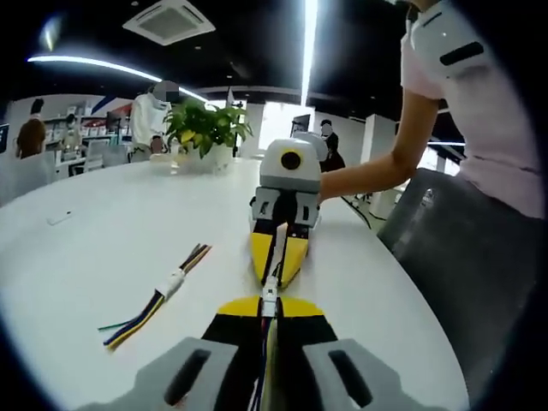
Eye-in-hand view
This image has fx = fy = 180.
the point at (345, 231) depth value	0.31 m.
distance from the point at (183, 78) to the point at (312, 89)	3.55 m.
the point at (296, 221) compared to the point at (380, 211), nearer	The point at (296, 221).
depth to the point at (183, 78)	3.46 m.
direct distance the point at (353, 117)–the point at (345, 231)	5.97 m.
